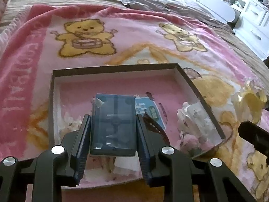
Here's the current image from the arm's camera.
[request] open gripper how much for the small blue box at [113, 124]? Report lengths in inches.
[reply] ~1.1 in
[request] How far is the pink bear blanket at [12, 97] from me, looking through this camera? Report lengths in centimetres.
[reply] ~29.0 cm
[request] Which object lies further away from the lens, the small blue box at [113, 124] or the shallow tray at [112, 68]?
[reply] The shallow tray
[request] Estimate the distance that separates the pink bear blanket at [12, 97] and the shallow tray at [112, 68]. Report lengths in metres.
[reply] ~0.225 m
